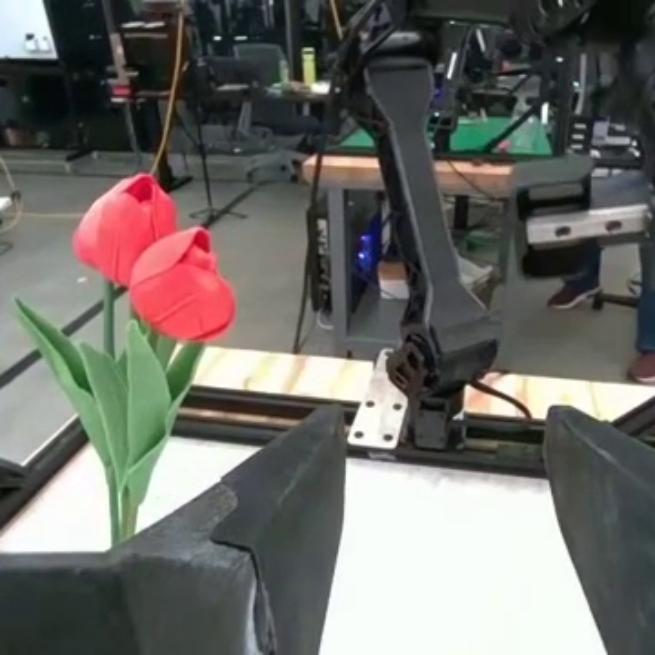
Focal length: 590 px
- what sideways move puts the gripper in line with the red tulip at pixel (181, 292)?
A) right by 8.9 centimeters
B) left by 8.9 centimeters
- B
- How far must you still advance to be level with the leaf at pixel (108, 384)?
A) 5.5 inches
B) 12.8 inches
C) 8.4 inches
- A
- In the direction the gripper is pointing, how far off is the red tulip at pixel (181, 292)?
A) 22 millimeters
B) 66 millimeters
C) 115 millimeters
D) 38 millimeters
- C
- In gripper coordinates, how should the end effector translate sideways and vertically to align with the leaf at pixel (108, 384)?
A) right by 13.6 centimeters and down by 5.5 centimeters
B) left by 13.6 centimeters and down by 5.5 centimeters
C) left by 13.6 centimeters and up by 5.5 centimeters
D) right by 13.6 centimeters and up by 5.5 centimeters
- B
